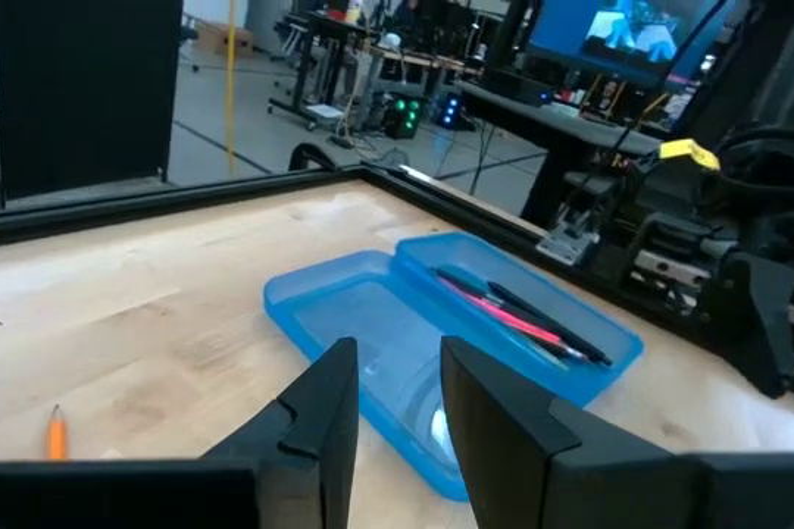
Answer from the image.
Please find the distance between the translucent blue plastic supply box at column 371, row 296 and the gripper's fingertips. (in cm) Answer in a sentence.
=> Measured at the fingertips, my distance to the translucent blue plastic supply box at column 371, row 296 is 31.8 cm.
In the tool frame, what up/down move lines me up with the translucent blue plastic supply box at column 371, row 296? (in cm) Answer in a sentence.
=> For the arm to point straight at the translucent blue plastic supply box at column 371, row 296, its up/down shift in the gripper frame is 11.2 cm down.
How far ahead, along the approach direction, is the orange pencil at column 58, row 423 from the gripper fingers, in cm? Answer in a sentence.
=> Measured along the approach axis, the fingertips are short of the orange pencil at column 58, row 423 by 10.1 cm.
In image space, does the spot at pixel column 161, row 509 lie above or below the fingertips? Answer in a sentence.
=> In the image, the spot at pixel column 161, row 509 is below the fingertips.
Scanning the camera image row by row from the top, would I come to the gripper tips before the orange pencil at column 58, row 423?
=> Yes.
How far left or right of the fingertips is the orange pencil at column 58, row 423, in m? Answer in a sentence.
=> The lateral move that lines the hand up with the orange pencil at column 58, row 423 is 0.159 m left.
